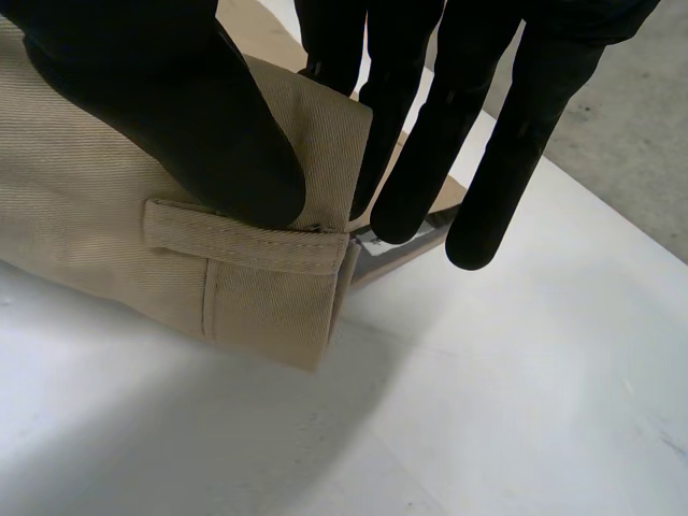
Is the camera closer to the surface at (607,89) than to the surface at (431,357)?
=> Nope.
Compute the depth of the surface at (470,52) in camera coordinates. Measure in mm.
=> 113 millimeters.
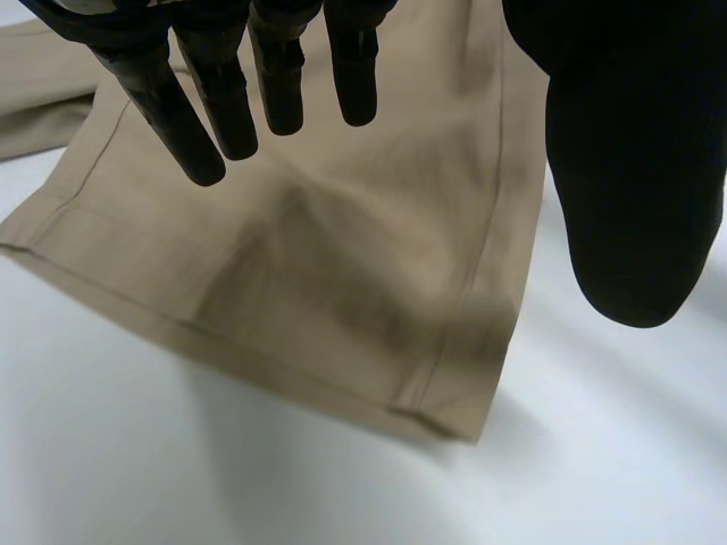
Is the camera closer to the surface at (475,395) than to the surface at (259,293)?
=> Yep.
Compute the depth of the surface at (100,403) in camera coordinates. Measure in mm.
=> 190 millimeters.
